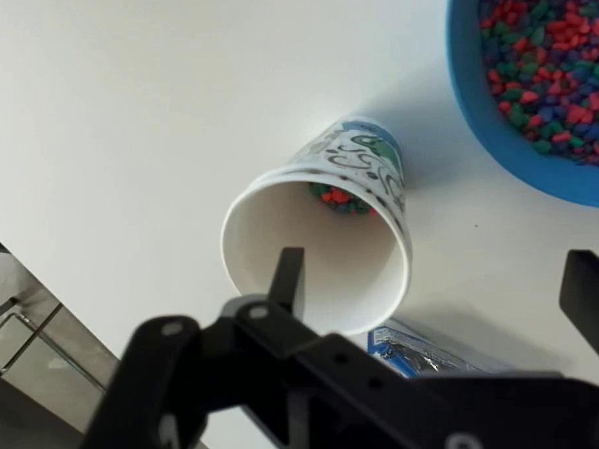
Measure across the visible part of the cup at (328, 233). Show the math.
Actual size: about 8.4 cm
Edge pixels: (282, 166), (387, 317)
Size in pixels = sqrt((387 - 282)^2 + (317 - 166)^2) = 184 px
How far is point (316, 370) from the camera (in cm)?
8.7
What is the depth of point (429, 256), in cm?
35.0
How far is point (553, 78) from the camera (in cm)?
24.6
